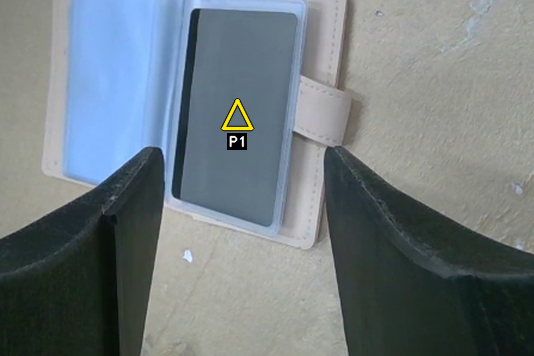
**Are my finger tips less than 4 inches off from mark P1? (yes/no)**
Yes.

